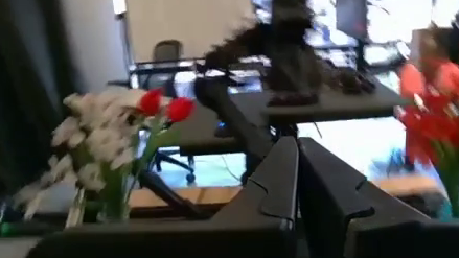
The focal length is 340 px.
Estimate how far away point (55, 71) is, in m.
0.623
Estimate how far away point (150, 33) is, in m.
3.067
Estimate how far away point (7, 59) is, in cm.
262.6
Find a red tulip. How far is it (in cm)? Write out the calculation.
Pixel: (151, 99)
Opposite edges: (144, 114), (157, 89)
Apparent span = √((157 - 144)² + (114 - 89)²) = 28 px
Actual span ≈ 4.4 cm
Depth = focal length × actual span / apparent span = 340 × 4.4 / 28 = 53.4 cm
